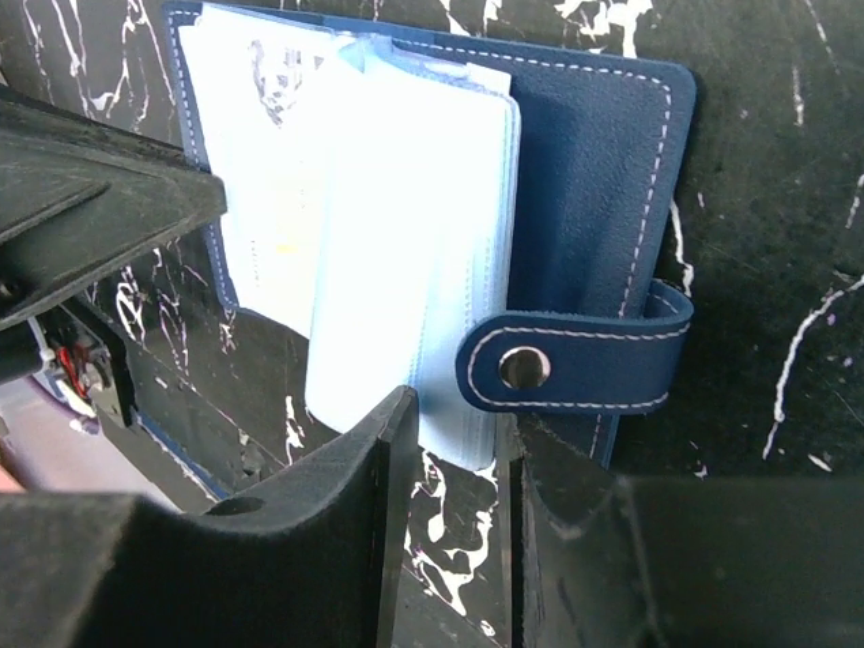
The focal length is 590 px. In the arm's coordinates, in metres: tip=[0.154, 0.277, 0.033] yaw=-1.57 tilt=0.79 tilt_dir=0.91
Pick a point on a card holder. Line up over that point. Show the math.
Card holder: at (589, 331)
Going straight down, the gripper lands at: (452, 397)
Offset right in the image ≈ 0.041 m
Offset up in the image ≈ 0.033 m
Image right, in the arm's axes = (cos(yaw), sin(yaw)) = (cos(-1.57), sin(-1.57)) = (0.001, -1.000)
Image up, in the arm's axes = (-sin(yaw), cos(yaw)) = (1.000, 0.001)
Move = offset right × image right + offset up × image up = 0.041 × (0.001, -1.000) + 0.033 × (1.000, 0.001) = (0.033, -0.041) m
New position = tip + move = (0.154, 0.277) + (0.033, -0.041) = (0.187, 0.236) m
Length of the move = √(0.033² + (-0.041)²) = 0.053 m
Already lined up (within 0.02 m)? 0.053 ≥ 0.02, so no
